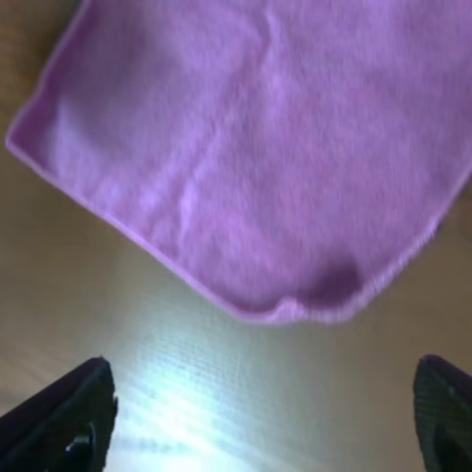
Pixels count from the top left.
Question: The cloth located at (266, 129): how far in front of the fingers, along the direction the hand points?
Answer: About 0.208 m along the axis.

